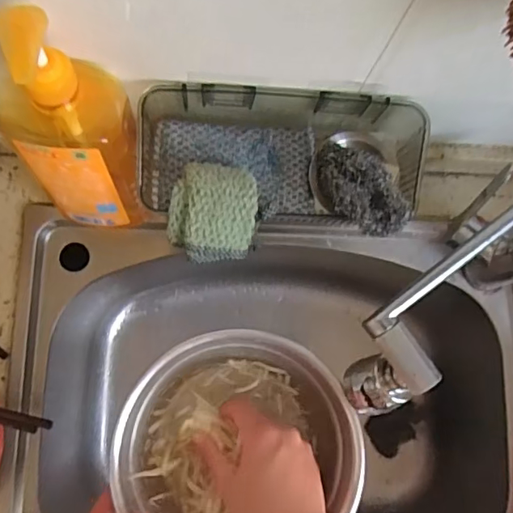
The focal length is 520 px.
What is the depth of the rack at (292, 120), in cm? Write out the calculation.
Edge pixels: (138, 144), (427, 148)
Real size ~ 25.9 cm
Apparent size = sqrt((427 - 138)**2 + (148 - 144)**2) = 289 px
Depth = focal length * real size / apparent size = 520 * 25.9 / 289 = 46.6 cm
